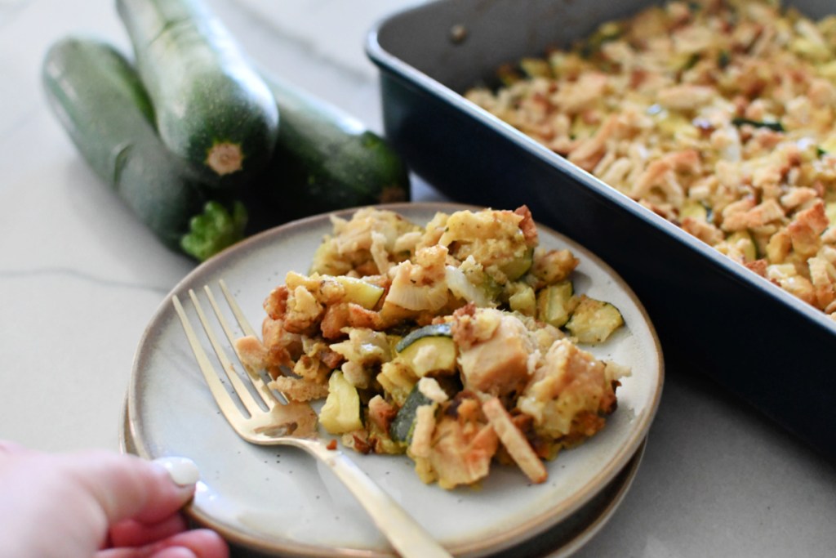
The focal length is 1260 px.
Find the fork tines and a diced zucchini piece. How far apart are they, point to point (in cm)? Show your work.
Fork tines: at (224, 358), depth ≈ 42.4 cm
Diced zucchini piece: at (340, 407), depth ≈ 39.4 cm
Offset across the image ≈ 4.3 cm
Depth offset = 42.4 - 39.4 = 3.0 cm
Distance = √(offset across the image² + depth offset²) = √(4.3² + 3.0²) = 5.2 cm
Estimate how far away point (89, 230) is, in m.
0.567
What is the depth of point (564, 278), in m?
0.441
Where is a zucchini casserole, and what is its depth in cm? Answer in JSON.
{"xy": [444, 344], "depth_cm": 38.6}
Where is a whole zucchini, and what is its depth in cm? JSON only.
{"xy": [131, 145], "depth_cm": 55.0}
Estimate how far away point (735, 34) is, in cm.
62.8
